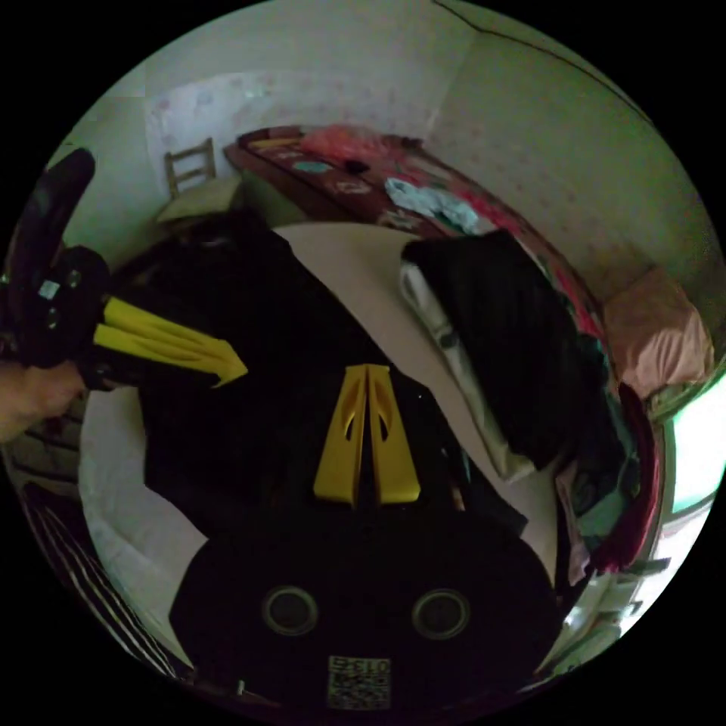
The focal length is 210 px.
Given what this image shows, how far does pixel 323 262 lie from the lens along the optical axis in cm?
39.3

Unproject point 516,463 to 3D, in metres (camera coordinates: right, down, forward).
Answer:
(0.276, 0.169, 0.311)

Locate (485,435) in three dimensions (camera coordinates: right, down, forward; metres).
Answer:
(0.215, 0.114, 0.337)

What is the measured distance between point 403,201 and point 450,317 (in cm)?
70.1

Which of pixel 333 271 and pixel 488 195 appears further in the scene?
pixel 488 195

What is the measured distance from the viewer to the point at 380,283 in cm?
40.5

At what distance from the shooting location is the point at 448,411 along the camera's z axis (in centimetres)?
34.4

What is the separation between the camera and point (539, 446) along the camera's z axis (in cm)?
29.7

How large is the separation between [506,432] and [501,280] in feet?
0.90

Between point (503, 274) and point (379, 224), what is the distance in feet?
1.50

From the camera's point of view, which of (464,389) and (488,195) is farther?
(488,195)

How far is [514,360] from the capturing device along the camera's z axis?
0.31 metres

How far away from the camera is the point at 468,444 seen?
333 millimetres

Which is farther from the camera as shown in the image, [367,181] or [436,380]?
[367,181]

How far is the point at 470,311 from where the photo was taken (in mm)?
315

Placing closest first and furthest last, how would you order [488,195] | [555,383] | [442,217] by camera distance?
[555,383] < [442,217] < [488,195]

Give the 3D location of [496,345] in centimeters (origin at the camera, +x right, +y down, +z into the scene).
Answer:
(21.7, -4.2, 31.5)

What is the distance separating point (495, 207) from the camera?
1.30m

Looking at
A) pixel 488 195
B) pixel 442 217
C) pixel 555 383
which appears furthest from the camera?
pixel 488 195

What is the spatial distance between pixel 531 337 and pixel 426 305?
0.659ft

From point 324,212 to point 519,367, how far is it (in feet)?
2.79

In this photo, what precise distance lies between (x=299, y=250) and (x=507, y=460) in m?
0.58

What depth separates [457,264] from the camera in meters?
0.32
